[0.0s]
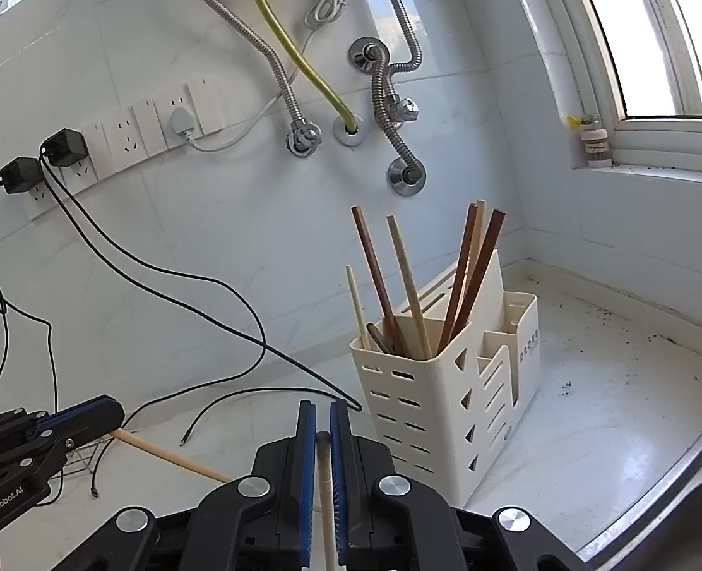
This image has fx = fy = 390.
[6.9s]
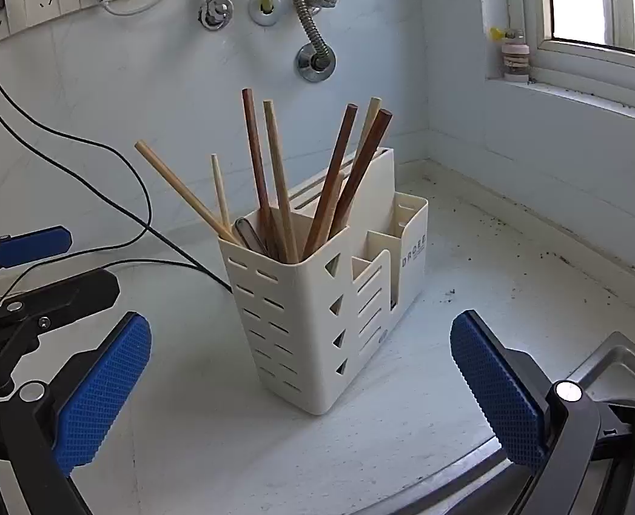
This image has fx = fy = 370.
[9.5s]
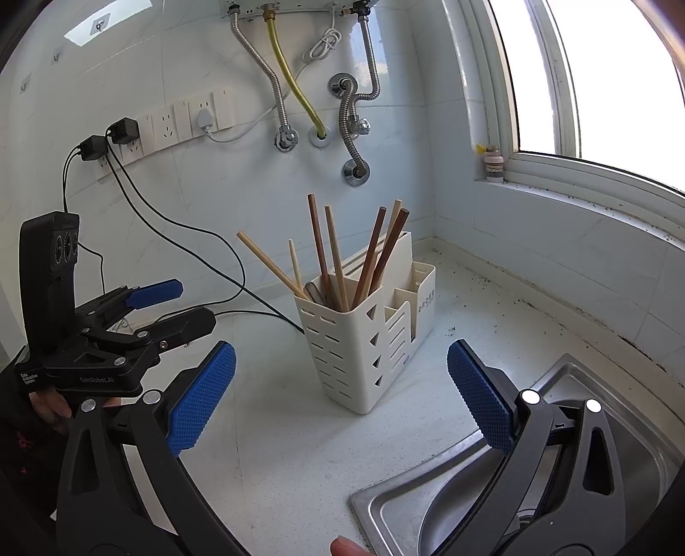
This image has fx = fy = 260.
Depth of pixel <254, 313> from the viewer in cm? 56.1
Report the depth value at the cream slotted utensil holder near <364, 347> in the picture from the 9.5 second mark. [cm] 25.6
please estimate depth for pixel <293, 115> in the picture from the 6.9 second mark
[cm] 55.4
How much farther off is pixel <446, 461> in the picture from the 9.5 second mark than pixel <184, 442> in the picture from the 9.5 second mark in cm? 16.0
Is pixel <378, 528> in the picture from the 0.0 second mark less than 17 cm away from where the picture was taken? Yes.
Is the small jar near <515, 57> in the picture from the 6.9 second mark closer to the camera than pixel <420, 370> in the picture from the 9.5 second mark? No.
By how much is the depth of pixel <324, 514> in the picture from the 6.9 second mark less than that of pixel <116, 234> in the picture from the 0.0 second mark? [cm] 26.8
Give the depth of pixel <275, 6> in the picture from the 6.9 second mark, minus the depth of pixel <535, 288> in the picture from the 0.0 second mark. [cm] -20.8
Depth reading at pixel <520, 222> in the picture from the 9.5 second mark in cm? 41.9
